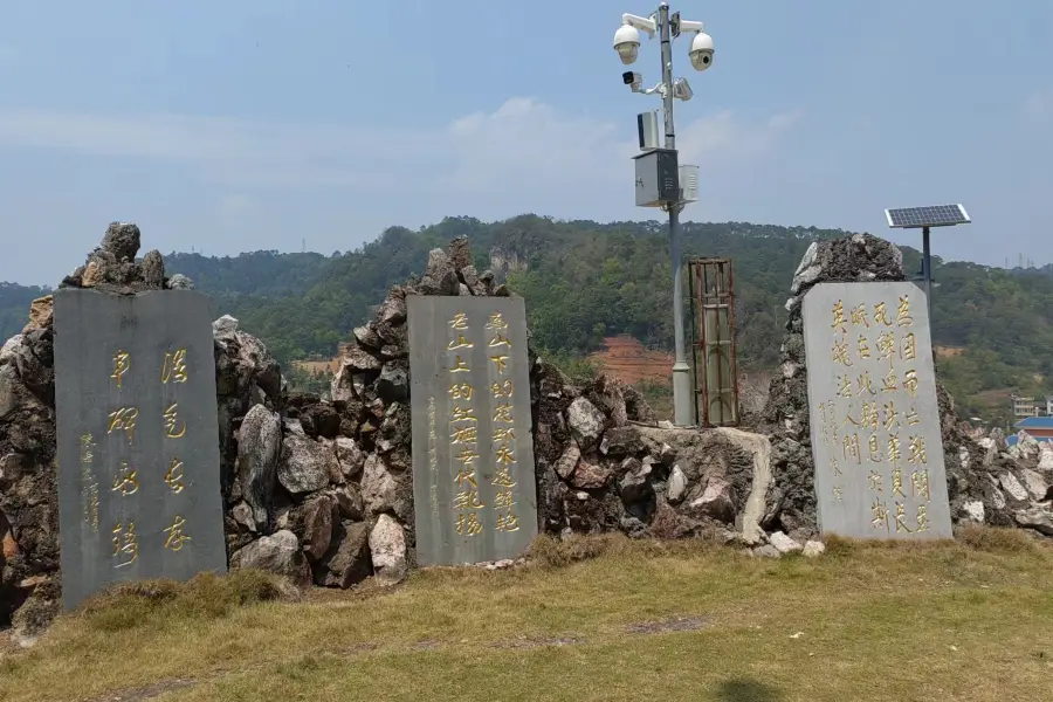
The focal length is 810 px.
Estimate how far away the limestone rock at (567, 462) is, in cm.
772.9
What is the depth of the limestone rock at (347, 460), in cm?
719.9
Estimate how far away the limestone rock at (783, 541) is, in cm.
751.2
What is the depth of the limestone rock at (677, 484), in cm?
792.2
